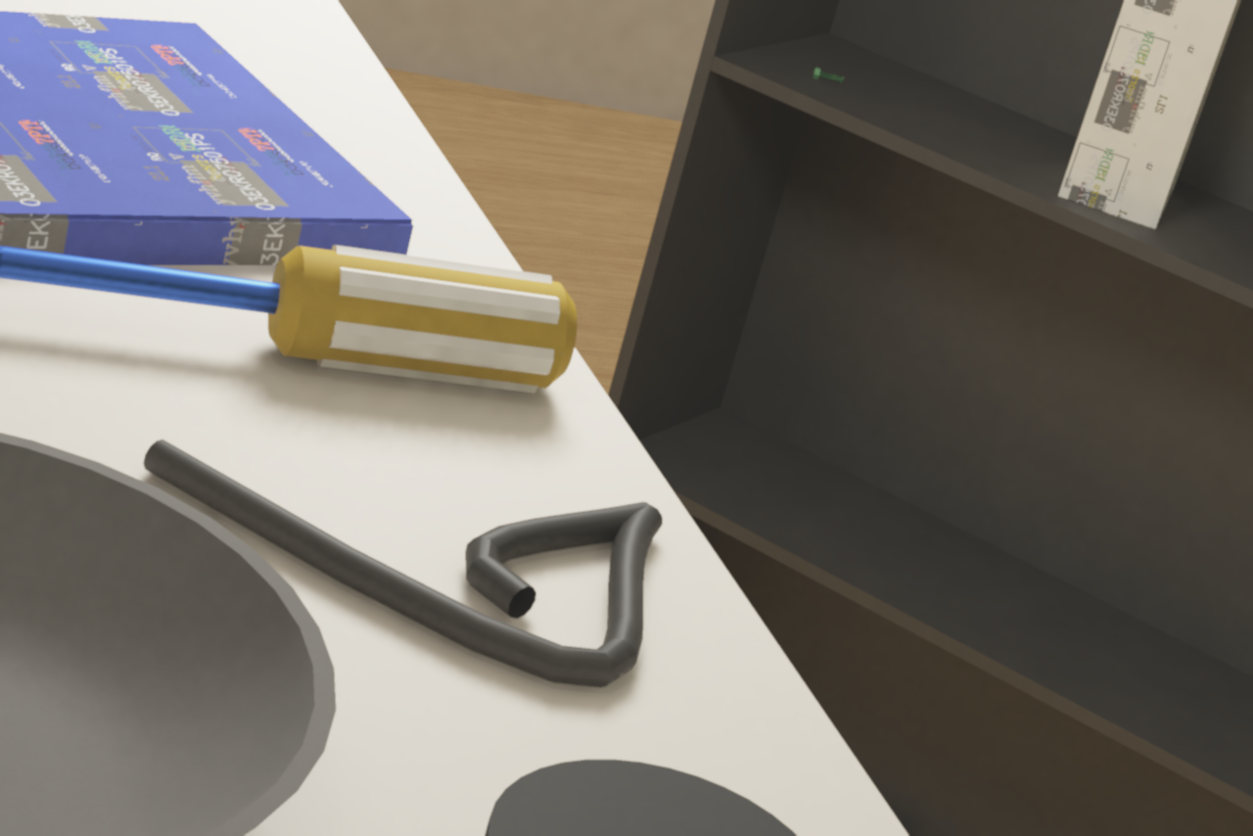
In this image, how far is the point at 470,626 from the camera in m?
0.414

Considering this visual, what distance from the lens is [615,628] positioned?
1.392 ft

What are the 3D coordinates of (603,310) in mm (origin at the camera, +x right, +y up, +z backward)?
(-25, 117, -2810)

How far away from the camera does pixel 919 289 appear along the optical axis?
1767 mm

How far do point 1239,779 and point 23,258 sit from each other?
1211 mm

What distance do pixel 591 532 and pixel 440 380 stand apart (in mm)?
64

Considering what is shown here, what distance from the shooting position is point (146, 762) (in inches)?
14.04

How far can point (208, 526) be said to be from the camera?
386 millimetres

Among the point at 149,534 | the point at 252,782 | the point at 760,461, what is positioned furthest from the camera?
the point at 760,461

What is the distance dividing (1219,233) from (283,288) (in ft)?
3.791

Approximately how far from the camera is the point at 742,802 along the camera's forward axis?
22.8 centimetres

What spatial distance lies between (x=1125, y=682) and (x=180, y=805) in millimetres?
1355

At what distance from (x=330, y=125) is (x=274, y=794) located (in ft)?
1.073

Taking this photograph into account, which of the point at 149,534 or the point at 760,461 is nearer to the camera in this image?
the point at 149,534

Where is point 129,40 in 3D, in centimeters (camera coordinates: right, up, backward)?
(-11.9, 9.1, -61.7)

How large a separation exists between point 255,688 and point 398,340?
142 millimetres

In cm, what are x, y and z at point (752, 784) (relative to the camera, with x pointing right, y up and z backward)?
(2.0, -5.7, -40.2)

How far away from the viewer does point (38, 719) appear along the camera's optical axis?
14.23 inches

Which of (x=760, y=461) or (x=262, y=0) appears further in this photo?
(x=760, y=461)

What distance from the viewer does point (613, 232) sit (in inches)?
119.75

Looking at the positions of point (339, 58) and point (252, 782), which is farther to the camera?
point (339, 58)

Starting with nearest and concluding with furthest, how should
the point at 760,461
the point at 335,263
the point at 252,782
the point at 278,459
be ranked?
the point at 252,782
the point at 278,459
the point at 335,263
the point at 760,461

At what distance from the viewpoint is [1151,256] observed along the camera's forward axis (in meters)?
1.505
